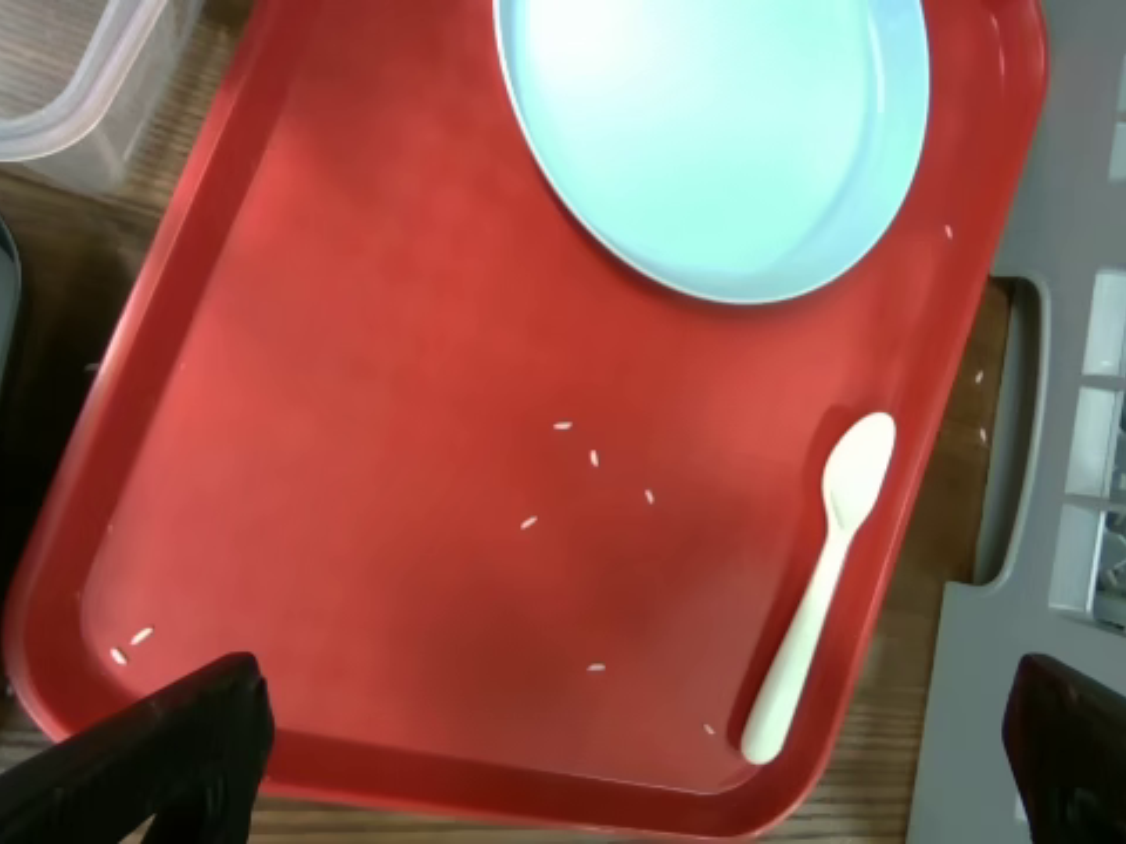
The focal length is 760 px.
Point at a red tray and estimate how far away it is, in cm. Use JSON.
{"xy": [385, 317], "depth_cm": 24.8}
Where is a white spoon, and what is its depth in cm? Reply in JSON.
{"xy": [859, 460], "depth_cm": 33.1}
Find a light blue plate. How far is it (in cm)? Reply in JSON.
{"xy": [723, 116], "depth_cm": 29.6}
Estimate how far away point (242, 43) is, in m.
0.21
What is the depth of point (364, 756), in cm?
25.2
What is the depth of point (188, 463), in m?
0.23
